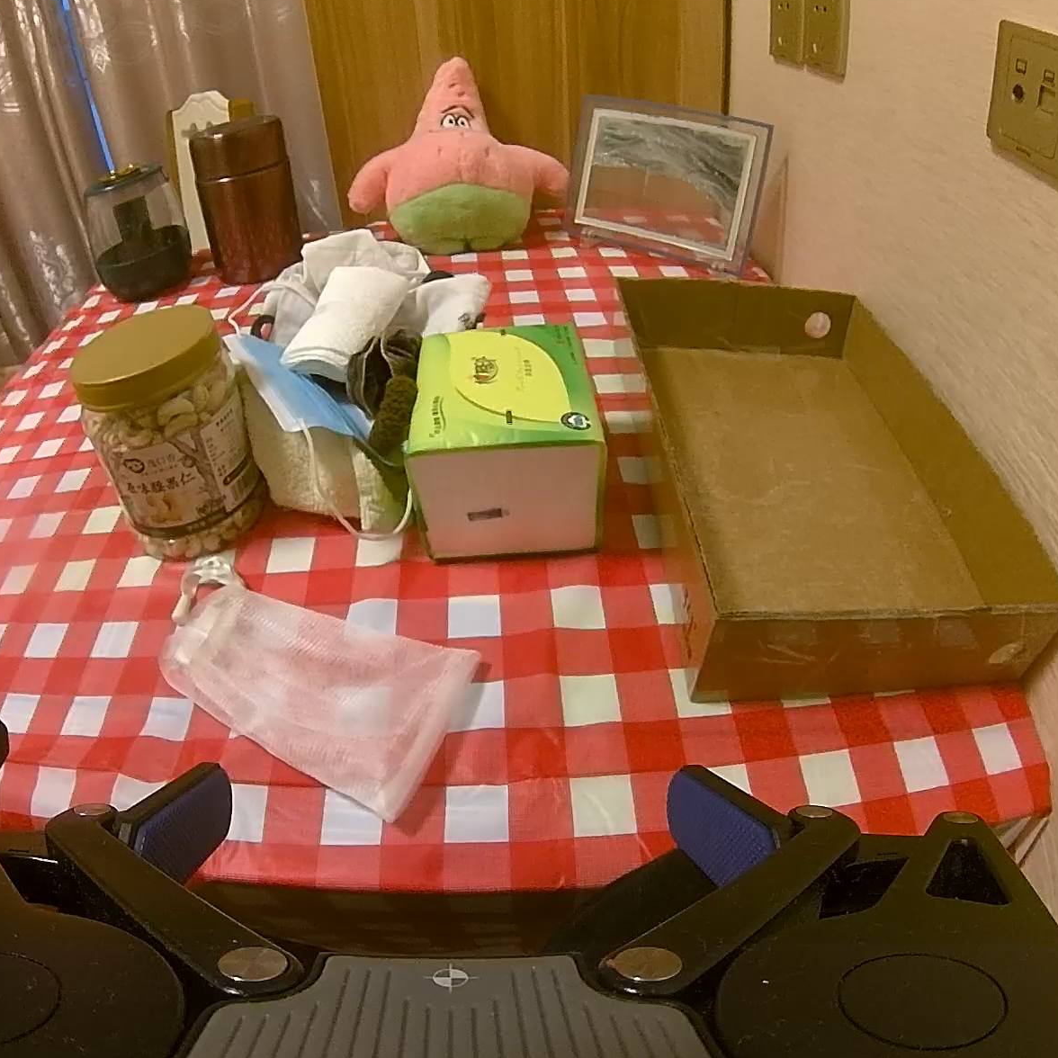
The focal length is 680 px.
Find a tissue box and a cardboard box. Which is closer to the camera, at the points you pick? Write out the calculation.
Tissue box: pixel (507, 443), depth ≈ 31.5 cm
Cardboard box: pixel (847, 549), depth ≈ 35.2 cm
Compare the depths: 31.5 < 35.2
Closer: tissue box
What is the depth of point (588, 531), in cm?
35.5
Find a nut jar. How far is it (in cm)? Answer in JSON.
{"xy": [158, 390], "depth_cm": 32.8}
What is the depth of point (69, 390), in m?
0.589
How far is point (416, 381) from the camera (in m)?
0.368
